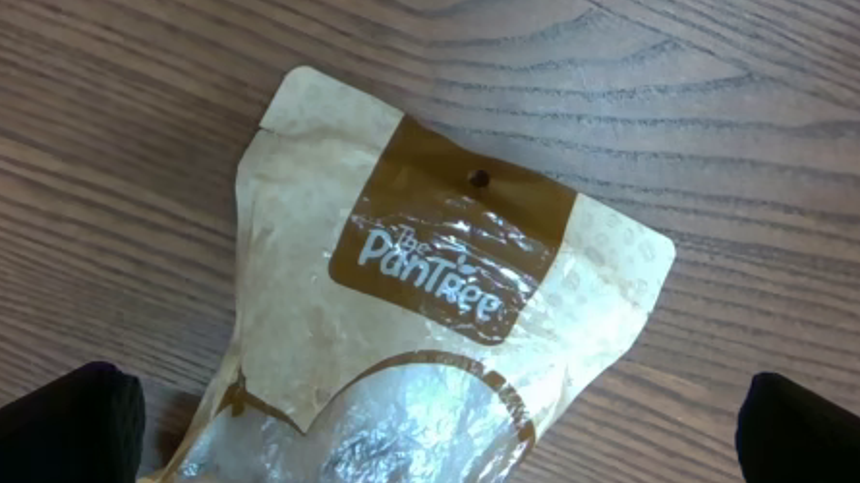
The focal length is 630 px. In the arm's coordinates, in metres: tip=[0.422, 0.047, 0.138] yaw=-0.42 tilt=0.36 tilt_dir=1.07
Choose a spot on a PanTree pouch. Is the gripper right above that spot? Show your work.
PanTree pouch: pixel (447, 284)
Where the gripper would land: (423, 244)
Offset right in the picture ≈ 0.008 m
Offset up in the picture ≈ -0.015 m
Picture right, in the arm's axes = (cos(yaw), sin(yaw)) = (cos(-0.42), sin(-0.42)) = (0.913, -0.408)
Picture up, in the arm's axes = (-sin(yaw), cos(yaw)) = (0.408, 0.913)
Move = offset right * picture right + offset up * picture up = 0.008 * (0.913, -0.408) + (-0.015) * (0.408, 0.913) = (0.001, -0.017) m
New position = tip + move = (0.422, 0.047) + (0.001, -0.017) = (0.423, 0.030) m
Distance to move = sqrt(0.001^2 + (-0.017)^2) = 0.017 m
Lined up (within 0.02 m)? 0.017 < 0.02, so yes
